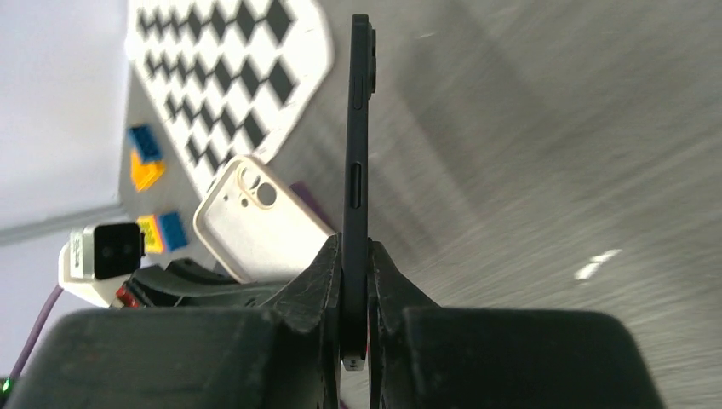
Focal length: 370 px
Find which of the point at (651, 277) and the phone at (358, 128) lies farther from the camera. The point at (651, 277).
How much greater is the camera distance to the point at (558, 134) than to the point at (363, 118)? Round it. About 0.07 m.
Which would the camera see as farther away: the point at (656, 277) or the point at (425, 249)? The point at (425, 249).
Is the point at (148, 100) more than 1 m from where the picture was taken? Nope.
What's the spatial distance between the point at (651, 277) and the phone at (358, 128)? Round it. About 0.17 m.
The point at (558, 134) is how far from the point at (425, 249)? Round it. About 0.12 m.
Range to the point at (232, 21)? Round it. About 0.36 m.
